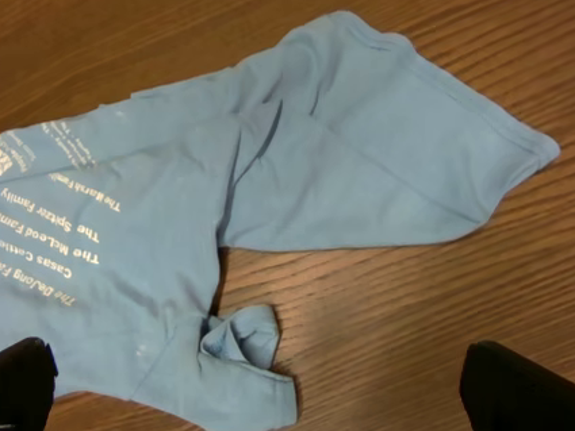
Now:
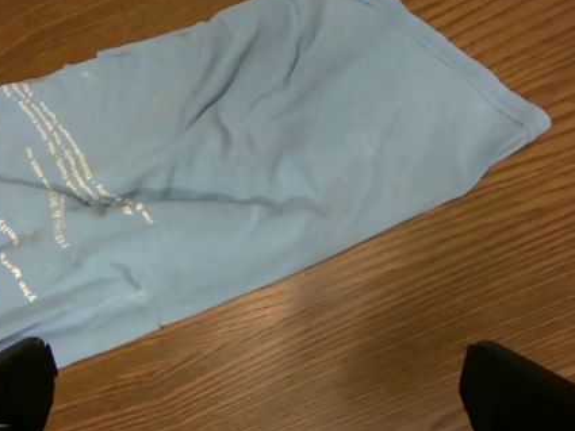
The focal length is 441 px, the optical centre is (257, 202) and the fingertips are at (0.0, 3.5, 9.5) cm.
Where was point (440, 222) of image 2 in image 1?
[454, 259]
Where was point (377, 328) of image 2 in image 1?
[393, 361]
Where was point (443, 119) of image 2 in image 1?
[455, 149]
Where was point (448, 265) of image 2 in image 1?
[462, 301]
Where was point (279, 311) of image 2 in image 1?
[297, 343]
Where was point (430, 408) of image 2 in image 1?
out of view
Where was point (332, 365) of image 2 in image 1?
[348, 398]
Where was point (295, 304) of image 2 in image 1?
[313, 337]
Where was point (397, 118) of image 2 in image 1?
[413, 151]
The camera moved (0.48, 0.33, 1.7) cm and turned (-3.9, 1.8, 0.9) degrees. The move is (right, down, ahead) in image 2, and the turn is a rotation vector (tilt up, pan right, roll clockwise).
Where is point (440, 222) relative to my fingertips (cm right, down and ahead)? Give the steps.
Same point in image 1: (454, 259)
Lens distortion: small
Corrected for the turn = (454, 259) rotated by (3.9, -1.8, -0.9) degrees = (437, 225)
Shift in x = 437 - 440 = -3 px, too small to triangulate
Depth by eye ≈ 29.0 cm
Right of the camera = (x - centre x) × depth / focal length = (440 - 257) × 29.0 / 441 = 12.0 cm
Down from the camera = (y - centre y) × depth / focal length = (222 - 202) × 29.0 / 441 = 1.3 cm
Offset = (right, down, depth) - fingertips = (12.0, 1.3, 29.0) - (0.0, 3.5, 9.5) = (12.0, -2.2, 19.5) cm
Is that point where the fingertips would close? no
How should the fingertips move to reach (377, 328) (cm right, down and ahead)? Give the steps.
Same point in image 1: (393, 361)
Lens distortion: small
Corrected for the turn = (393, 361) rotated by (3.9, -1.8, -0.9) degrees = (377, 325)
Shift in y = 325 - 328 = -3 px, too small to triangulate
Depth by eye ≈ 28.9 cm
Right of the camera = (x - centre x) × depth / focal length = (377 - 257) × 28.9 / 441 = 7.9 cm
Down from the camera = (y - centre y) × depth / focal length = (328 - 202) × 28.9 / 441 = 8.3 cm
Offset = (right, down, depth) - fingertips = (7.9, 8.3, 28.9) - (0.0, 3.5, 9.5) = (7.9, 4.8, 19.4) cm
Is that point where the fingertips would close? no
